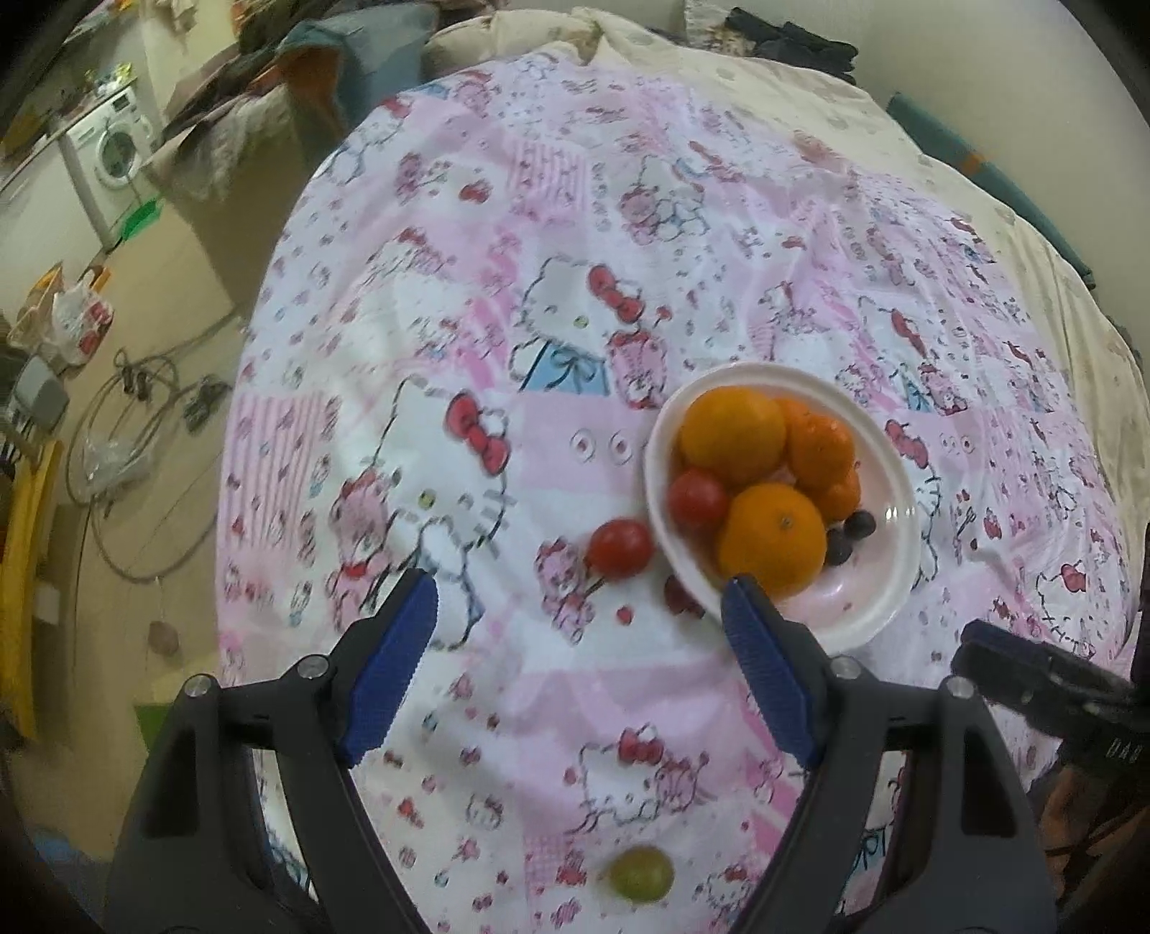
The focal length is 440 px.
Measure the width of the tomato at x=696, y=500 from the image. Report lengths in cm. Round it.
3 centimeters, roughly.

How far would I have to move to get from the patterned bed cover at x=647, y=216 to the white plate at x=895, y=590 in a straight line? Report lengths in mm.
Roughly 371 millimeters in a straight line.

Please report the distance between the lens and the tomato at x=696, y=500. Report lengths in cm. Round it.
Roughly 22 centimeters.

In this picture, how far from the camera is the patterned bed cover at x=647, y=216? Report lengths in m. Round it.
0.37 meters.

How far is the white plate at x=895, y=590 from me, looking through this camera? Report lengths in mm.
I'd estimate 214 millimeters.

